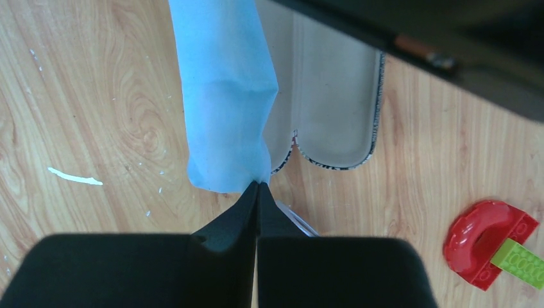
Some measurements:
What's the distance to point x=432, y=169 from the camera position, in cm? Approximately 26.8cm.
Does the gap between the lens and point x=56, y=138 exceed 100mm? Yes
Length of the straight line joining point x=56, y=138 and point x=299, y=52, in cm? approx 17.5cm
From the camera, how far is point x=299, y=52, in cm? I'd say 19.6cm.
